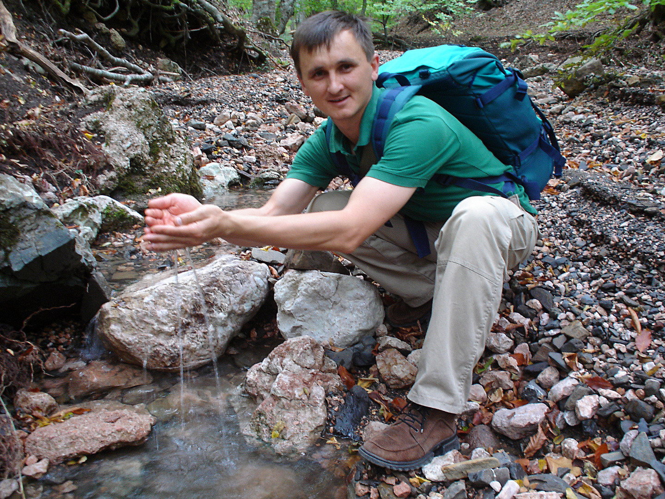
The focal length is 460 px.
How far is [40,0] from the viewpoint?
816cm

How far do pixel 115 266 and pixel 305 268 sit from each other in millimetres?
1806

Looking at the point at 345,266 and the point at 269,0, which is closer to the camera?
the point at 345,266

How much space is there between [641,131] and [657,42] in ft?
11.8

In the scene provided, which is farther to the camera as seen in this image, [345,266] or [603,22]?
[603,22]

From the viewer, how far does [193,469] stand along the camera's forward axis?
2.33 m

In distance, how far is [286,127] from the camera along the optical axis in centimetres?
777

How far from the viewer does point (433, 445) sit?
2.21 metres

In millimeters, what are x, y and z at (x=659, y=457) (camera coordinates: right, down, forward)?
(1430, 911, 1996)

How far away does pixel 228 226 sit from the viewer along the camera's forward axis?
1.93 meters

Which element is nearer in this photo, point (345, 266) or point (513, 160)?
point (513, 160)

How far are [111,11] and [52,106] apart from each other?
5416 millimetres

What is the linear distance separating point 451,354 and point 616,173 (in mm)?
3304

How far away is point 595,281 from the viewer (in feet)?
10.6

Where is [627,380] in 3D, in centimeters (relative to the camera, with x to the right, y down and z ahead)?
(157, 70, 242)

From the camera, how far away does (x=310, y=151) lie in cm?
287

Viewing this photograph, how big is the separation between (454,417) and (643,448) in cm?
81

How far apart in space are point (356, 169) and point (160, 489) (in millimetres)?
1961

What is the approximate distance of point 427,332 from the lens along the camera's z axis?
223 centimetres

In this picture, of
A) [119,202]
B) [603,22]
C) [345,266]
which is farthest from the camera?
[603,22]

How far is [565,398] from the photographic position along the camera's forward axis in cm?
245

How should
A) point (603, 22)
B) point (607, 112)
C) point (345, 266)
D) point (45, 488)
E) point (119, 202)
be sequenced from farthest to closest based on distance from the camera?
point (603, 22) > point (607, 112) > point (119, 202) > point (345, 266) > point (45, 488)

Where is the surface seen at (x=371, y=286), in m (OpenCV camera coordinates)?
(0.27, 0.26, 3.21)
